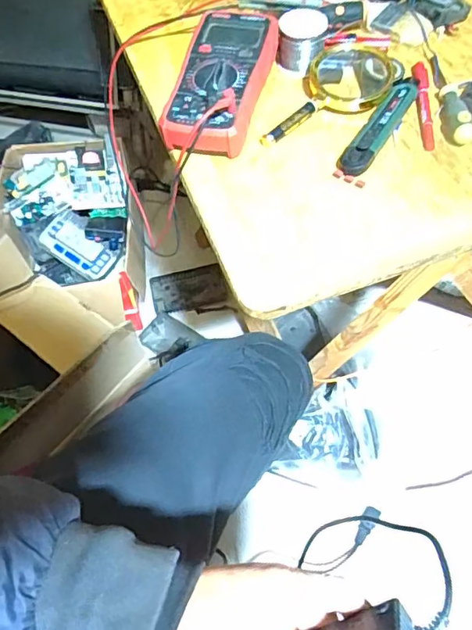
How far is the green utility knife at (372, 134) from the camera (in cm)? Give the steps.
Opposite edges: (414, 81), (344, 174)
Real size parallel to the image plane ≈ 12.4 cm
Apparent size = √((414 − 344)² + (174 − 81)²) = 116 px
Focal length ≈ 510 px
Depth = focal length × real size ÷ apparent size = 510 × 12.4 ÷ 116 = 54.5 cm
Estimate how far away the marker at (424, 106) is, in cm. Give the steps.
Opposite edges: (418, 62), (431, 151)
Real size parallel to the image plane ≈ 9.9 cm
Apparent size = √((431 − 418)² + (151 − 62)²) = 90 px
Depth = focal length × real size ÷ apparent size = 510 × 9.9 ÷ 90 = 56.1 cm
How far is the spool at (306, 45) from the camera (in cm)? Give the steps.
Opposite edges: (302, 8), (302, 75)
Real size parallel to the image plane ≈ 7.8 cm
Apparent size = 75 − 8 = 67 px
Depth = focal length × real size ÷ apparent size = 510 × 7.8 ÷ 67 = 59.4 cm
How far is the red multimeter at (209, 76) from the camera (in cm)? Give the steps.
Opposite edges: (247, 12), (196, 152)
Real size parallel to the image plane ≈ 16.2 cm
Apparent size = √((247 − 196)² + (152 − 12)²) = 149 px
Depth = focal length × real size ÷ apparent size = 510 × 16.2 ÷ 149 = 55.4 cm
